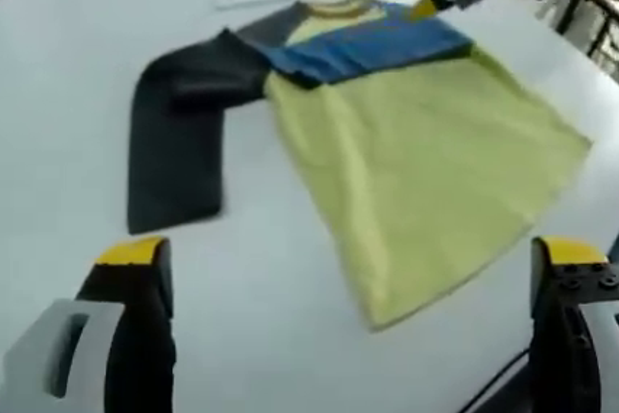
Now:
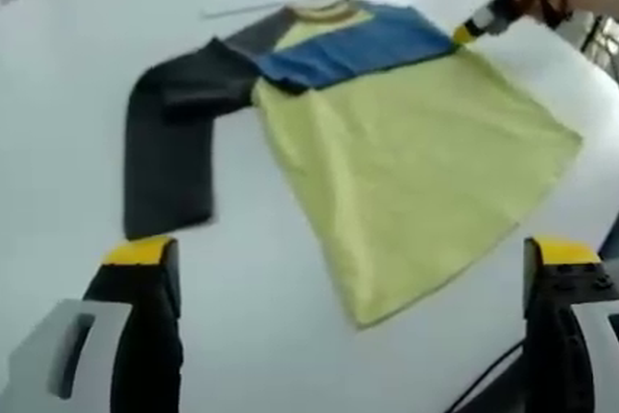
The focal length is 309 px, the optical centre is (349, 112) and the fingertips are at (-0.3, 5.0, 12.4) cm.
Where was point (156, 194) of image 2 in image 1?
[163, 186]
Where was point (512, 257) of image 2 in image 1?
[522, 258]
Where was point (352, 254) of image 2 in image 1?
[367, 252]
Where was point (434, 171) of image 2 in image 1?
[448, 170]
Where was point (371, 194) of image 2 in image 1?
[386, 192]
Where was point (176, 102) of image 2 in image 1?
[185, 92]
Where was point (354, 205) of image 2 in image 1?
[369, 202]
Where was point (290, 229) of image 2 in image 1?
[303, 225]
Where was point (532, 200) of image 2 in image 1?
[543, 202]
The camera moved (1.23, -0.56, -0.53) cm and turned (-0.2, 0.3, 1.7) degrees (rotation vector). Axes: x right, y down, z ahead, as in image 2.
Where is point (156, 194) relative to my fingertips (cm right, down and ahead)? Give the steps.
Same point in image 1: (163, 186)
Lens distortion: too large to triangulate
Estimated depth ≈ 21.9 cm
Right of the camera ≈ -16.4 cm
Down from the camera ≈ 6.9 cm
Offset = (right, down, depth) − fingertips = (-16.4, 6.9, 21.9) − (-0.3, 5.0, 12.4) = (-16.1, 1.9, 9.5) cm
Is that point where the fingertips would close? no
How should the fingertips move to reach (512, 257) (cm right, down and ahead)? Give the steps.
Same point in image 1: (522, 258)
Lens distortion: too large to triangulate
Estimated depth ≈ 21.9 cm
Right of the camera ≈ 14.2 cm
Down from the camera ≈ 12.5 cm
Offset = (right, down, depth) − fingertips = (14.2, 12.5, 21.9) − (-0.3, 5.0, 12.4) = (14.5, 7.5, 9.5) cm
Is that point where the fingertips would close? no
